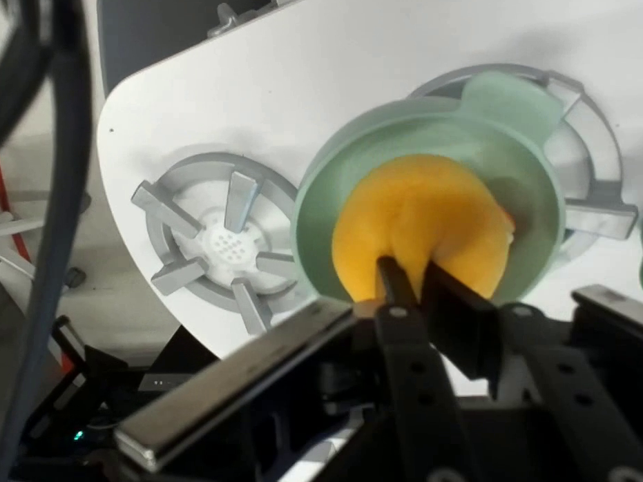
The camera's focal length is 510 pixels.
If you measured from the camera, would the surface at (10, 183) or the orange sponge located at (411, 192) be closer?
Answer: The orange sponge located at (411, 192)
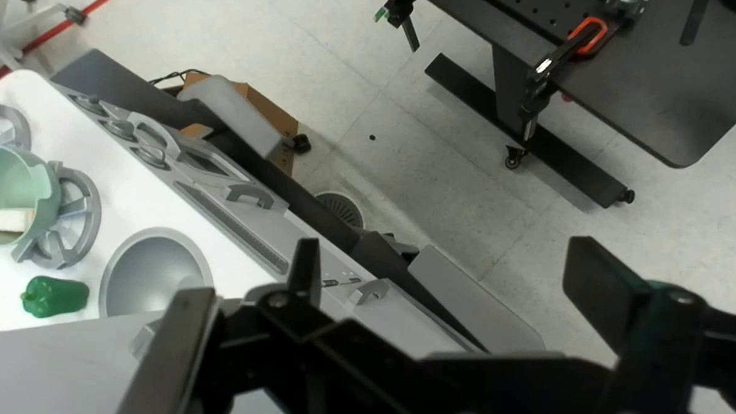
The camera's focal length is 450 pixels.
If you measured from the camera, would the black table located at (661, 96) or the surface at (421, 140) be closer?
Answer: The black table located at (661, 96)
